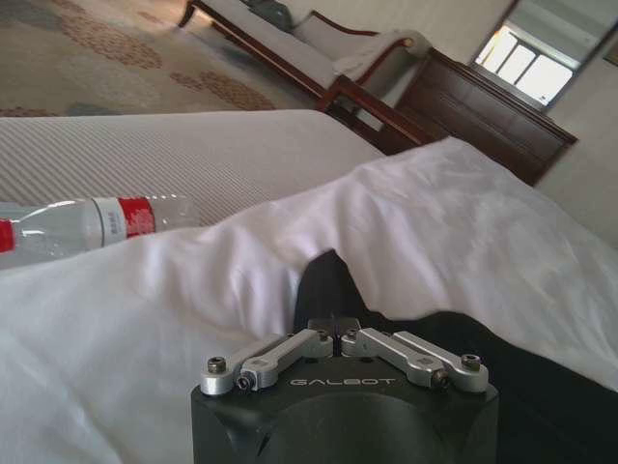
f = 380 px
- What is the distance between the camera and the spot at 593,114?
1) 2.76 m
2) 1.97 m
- 1
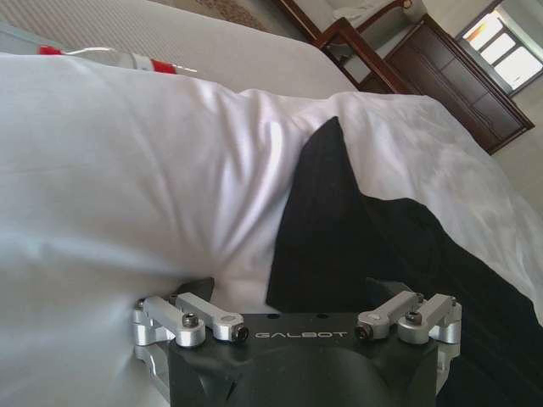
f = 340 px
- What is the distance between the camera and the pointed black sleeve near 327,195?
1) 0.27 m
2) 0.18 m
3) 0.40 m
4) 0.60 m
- 1
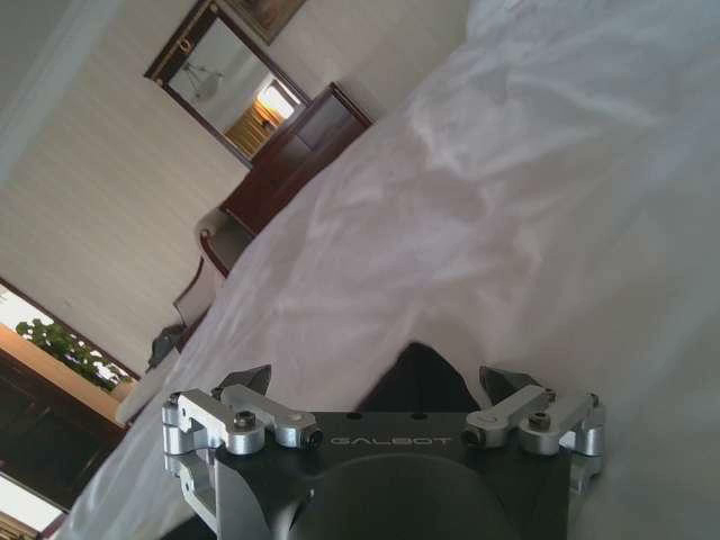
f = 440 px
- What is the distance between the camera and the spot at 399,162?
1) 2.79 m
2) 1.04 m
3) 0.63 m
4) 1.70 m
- 3
